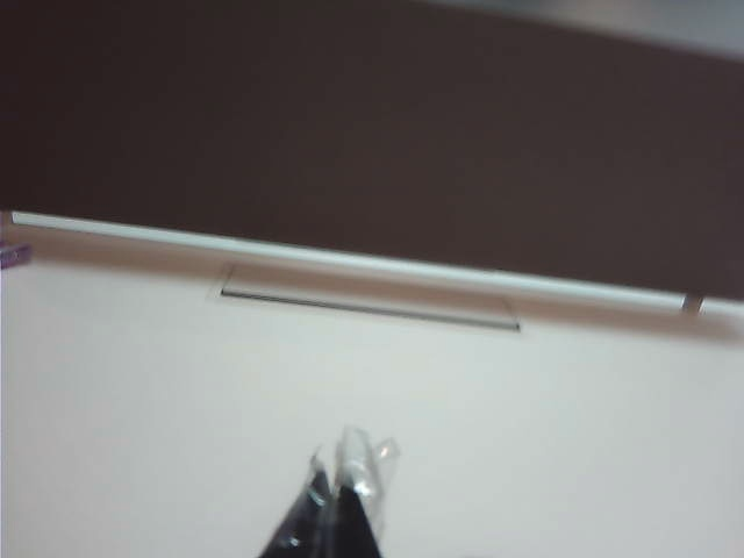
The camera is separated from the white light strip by 79.6 cm.
